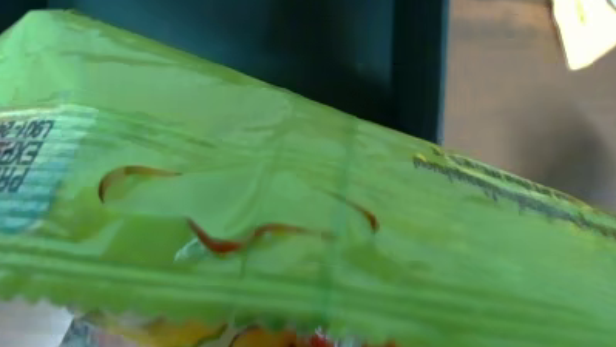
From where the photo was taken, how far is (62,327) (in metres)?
0.290

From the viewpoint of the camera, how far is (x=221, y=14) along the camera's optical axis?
10.76 inches

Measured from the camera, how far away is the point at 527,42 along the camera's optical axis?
0.304 metres

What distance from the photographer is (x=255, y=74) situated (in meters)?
0.281

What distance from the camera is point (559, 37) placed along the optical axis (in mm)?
307

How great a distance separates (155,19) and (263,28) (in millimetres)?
59

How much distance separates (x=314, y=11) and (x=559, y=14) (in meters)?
0.143

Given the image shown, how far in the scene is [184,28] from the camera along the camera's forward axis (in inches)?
10.69

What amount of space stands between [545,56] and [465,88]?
0.056 metres

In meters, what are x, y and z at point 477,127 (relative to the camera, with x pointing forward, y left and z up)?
(0.308, -0.104, 0.029)

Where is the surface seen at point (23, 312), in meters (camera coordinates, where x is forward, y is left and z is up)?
(0.286, 0.162, -0.079)

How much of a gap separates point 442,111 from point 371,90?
0.073m

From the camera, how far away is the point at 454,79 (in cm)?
30.1

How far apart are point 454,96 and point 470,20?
0.046 m

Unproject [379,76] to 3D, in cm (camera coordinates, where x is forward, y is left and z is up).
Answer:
(29.1, -4.1, 5.7)

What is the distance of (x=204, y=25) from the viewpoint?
0.895ft

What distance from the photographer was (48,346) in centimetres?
29.0
